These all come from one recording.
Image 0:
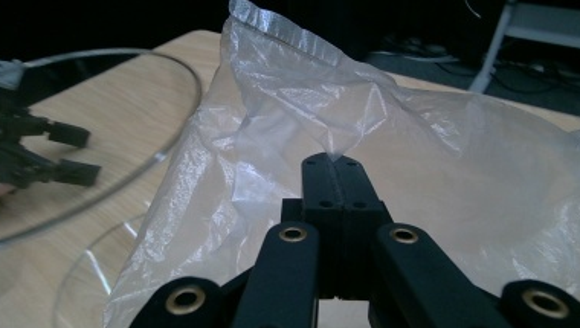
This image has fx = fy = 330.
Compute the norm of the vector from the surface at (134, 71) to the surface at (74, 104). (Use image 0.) approximately 11.4 cm
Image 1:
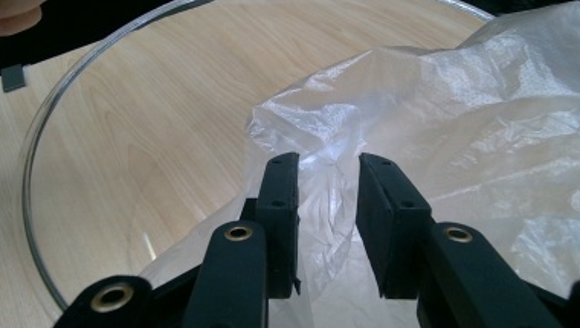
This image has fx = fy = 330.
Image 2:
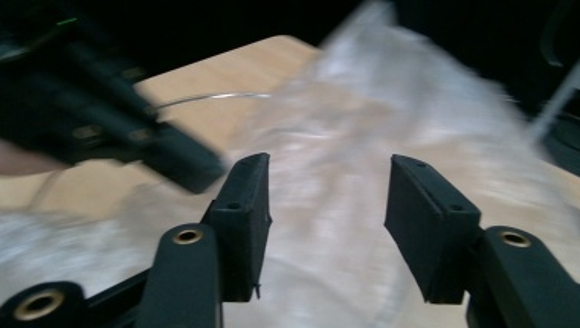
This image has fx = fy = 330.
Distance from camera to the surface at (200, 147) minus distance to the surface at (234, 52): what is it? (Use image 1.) approximately -8.9 cm
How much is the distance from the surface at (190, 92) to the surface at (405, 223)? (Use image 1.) approximately 32.0 cm
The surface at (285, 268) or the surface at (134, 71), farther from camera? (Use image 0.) the surface at (134, 71)
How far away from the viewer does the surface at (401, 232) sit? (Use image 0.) approximately 7.4 cm
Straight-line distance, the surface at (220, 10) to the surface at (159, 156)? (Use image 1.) approximately 26.0 cm
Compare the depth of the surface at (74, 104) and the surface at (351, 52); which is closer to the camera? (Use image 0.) the surface at (74, 104)
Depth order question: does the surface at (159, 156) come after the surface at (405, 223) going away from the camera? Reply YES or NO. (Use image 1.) YES
